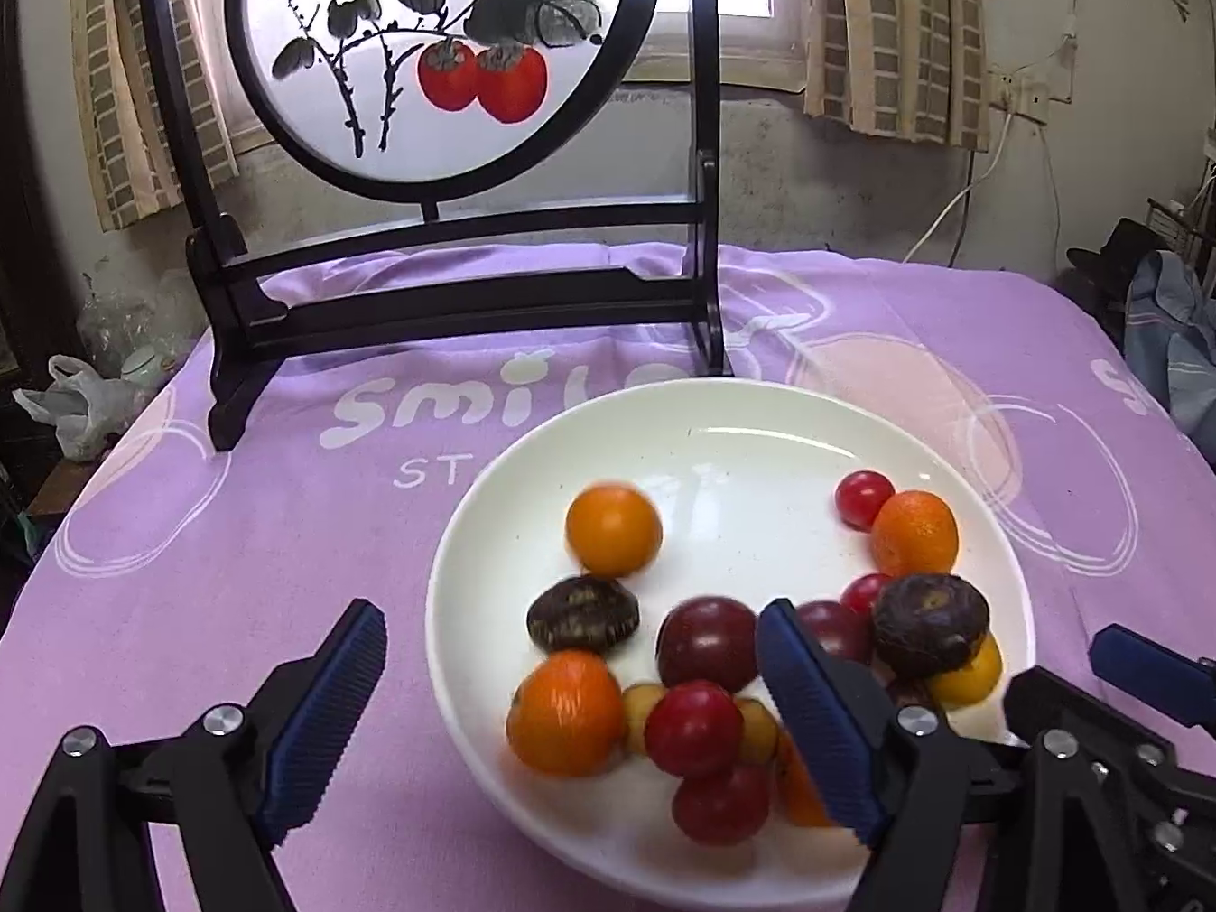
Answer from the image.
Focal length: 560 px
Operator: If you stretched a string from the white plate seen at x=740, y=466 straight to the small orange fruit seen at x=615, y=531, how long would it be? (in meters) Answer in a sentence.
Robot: Measured point to point, the white plate seen at x=740, y=466 and the small orange fruit seen at x=615, y=531 are 0.103m apart.
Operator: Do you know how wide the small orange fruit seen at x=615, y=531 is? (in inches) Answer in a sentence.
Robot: The small orange fruit seen at x=615, y=531 has a width of 1.4in.
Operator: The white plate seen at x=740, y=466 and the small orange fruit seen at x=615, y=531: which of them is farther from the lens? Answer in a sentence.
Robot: Given the white plate seen at x=740, y=466 and the small orange fruit seen at x=615, y=531, the farther one from the lens is the white plate.
